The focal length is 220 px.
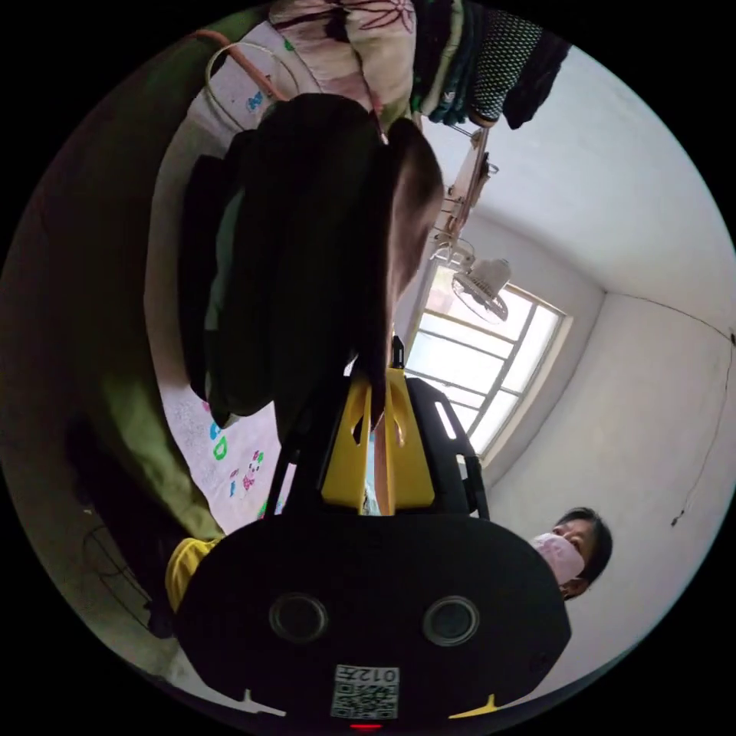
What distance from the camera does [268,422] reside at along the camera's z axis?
0.57m

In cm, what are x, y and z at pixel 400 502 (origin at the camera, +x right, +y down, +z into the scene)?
(0.9, 4.0, 6.1)

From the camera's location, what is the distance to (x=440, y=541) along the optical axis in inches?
1.75

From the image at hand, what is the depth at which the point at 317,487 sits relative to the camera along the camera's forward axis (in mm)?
64

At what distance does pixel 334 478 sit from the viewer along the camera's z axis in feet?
0.22

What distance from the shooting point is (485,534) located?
0.146ft

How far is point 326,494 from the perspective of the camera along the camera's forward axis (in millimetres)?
63

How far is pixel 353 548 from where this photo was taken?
0.04 m

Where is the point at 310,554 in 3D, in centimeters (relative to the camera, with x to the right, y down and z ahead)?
(-1.5, 4.5, 4.2)

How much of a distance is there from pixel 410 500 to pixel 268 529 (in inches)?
1.70

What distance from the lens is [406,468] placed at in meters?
0.07

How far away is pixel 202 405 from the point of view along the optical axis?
28.7cm

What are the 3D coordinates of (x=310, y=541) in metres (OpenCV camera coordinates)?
(-0.016, 0.043, 0.044)

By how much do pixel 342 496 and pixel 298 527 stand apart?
0.73 inches
